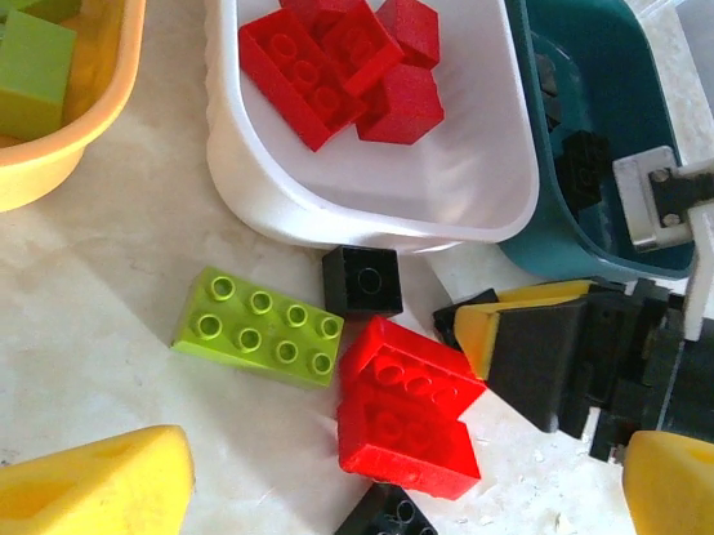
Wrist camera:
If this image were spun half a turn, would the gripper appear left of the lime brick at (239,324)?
yes
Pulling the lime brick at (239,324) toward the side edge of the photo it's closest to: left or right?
left
